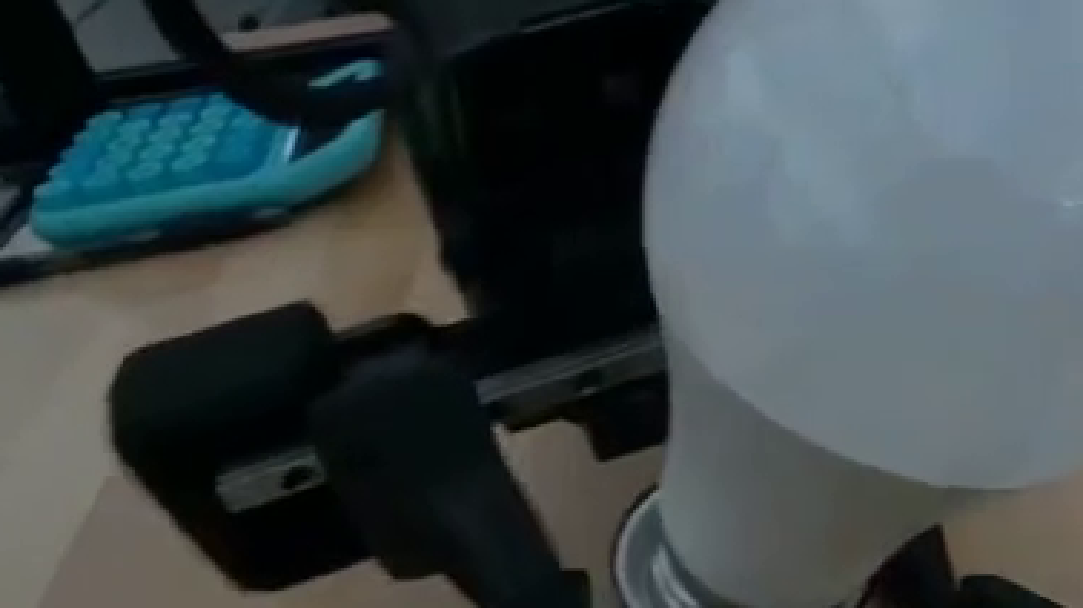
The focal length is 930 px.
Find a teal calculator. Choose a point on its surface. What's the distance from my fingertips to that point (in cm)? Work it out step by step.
Where the fingertips would meet: pixel (771, 603), depth ~ 10.9 cm
Teal calculator: pixel (179, 164), depth ~ 40.0 cm
Ahead = object depth - fingertip depth = 40.0 - 10.9 = 29.1 cm
Right of the fingertips ~ -22.9 cm
Down from the fingertips ~ -14.0 cm
Total distance = sqrt(ahead**2 + right**2 + down**2) = sqrt(29.1**2 + (-22.9)**2 + (-14.0)**2) = 39.6 cm
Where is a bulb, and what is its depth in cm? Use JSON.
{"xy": [949, 216], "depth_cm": 7.5}
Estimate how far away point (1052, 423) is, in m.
0.084
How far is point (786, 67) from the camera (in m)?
0.078
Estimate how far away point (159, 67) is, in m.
0.511
